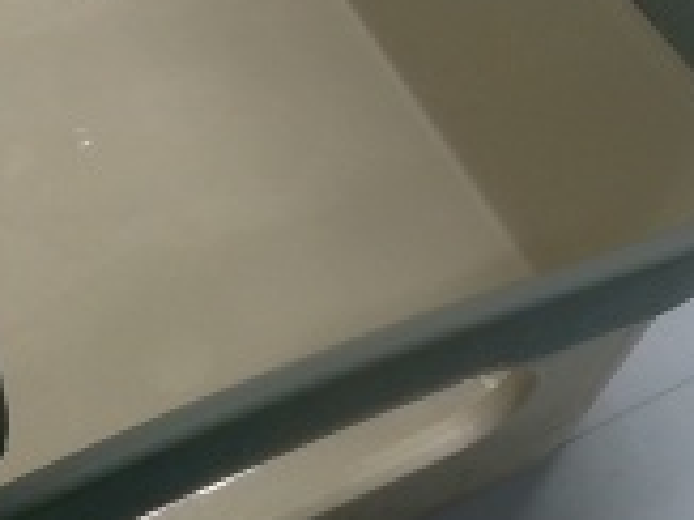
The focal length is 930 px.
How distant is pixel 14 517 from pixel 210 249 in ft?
0.480

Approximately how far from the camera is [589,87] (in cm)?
18.4

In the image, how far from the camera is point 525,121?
210 mm

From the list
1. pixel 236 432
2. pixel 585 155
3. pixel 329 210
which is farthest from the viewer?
pixel 329 210

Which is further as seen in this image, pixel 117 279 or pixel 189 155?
pixel 189 155

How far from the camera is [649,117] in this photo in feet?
0.555

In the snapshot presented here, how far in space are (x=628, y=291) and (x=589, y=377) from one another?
0.043 metres

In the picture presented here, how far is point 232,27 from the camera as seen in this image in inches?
10.81

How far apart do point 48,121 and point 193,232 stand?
0.055 meters

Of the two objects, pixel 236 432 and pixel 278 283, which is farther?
pixel 278 283

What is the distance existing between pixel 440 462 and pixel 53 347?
0.102 meters

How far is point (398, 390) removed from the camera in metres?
0.116

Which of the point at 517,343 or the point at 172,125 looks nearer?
the point at 517,343

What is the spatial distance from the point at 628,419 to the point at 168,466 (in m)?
0.129

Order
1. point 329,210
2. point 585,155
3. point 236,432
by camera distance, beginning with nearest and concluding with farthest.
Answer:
point 236,432 → point 585,155 → point 329,210

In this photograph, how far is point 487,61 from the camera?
0.716ft

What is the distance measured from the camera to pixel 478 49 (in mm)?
221

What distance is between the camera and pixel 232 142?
0.819 ft

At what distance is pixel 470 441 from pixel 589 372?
25 mm

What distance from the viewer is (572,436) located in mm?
200

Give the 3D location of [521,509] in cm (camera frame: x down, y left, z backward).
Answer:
(5.3, -3.7, -19.2)

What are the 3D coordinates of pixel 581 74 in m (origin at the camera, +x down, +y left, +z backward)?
(-0.037, -0.047, -0.186)

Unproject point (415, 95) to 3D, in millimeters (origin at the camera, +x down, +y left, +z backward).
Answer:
(-44, -19, -256)
